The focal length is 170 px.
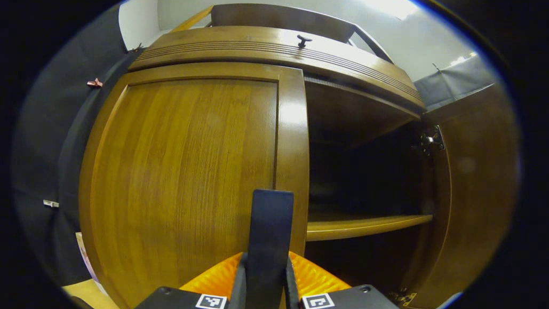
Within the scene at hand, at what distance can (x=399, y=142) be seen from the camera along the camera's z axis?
1.063 feet

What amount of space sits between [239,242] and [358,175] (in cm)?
46.5

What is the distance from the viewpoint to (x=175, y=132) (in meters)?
0.154

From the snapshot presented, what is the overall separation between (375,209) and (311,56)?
1.376 feet

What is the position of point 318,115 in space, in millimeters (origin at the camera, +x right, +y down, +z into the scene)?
(93, -94, 342)

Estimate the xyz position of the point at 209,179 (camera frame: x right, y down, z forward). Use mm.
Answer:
(-60, 25, 148)

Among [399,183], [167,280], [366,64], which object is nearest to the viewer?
[167,280]

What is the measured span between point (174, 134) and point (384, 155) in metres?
0.450

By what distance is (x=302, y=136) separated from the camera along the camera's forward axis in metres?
0.175

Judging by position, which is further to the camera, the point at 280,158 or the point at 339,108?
the point at 339,108

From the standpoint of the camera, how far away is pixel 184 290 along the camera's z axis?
0.054 metres

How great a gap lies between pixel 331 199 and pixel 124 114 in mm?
622

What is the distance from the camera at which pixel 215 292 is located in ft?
0.207

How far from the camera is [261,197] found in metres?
0.111

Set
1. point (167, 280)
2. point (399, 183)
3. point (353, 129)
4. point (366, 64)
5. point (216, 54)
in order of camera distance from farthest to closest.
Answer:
1. point (353, 129)
2. point (399, 183)
3. point (366, 64)
4. point (216, 54)
5. point (167, 280)

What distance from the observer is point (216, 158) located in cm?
15.5

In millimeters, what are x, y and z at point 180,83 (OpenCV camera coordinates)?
(-112, -103, 171)

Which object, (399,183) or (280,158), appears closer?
(280,158)

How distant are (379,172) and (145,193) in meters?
0.489

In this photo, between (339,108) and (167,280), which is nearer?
(167,280)

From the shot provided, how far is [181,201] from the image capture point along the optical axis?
0.447ft

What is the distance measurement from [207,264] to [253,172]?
0.115 meters

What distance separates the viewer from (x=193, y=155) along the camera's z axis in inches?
5.97
